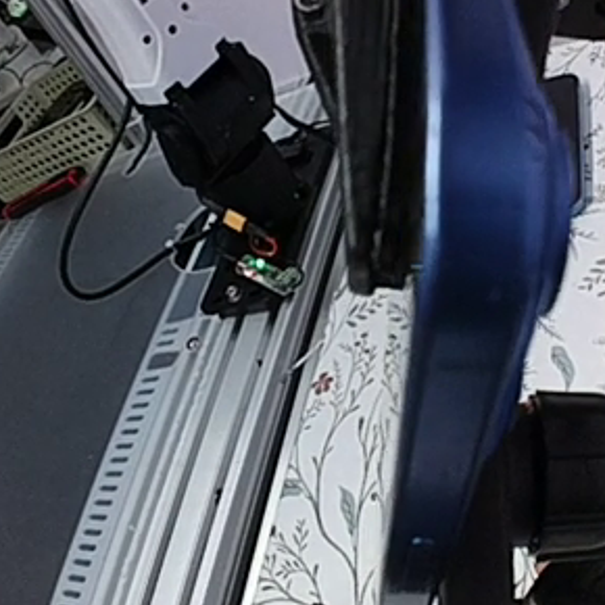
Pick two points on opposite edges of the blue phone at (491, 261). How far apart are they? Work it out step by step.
Real span ≈ 1.1 cm
Edge pixels: (422, 258), (564, 266)
Apparent span = √((564 − 422)² + (266 − 258)²) = 142 px
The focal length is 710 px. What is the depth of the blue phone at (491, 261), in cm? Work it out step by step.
Depth = focal length × real span ÷ apparent span = 710 × 1.1 ÷ 142 = 5.5 cm
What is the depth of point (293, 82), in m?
0.730
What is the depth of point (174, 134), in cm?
45.0
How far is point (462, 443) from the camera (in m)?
0.063
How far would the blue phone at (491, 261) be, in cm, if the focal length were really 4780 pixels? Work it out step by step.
Depth = focal length × real span ÷ apparent span = 4780 × 1.1 ÷ 142 = 37.0 cm
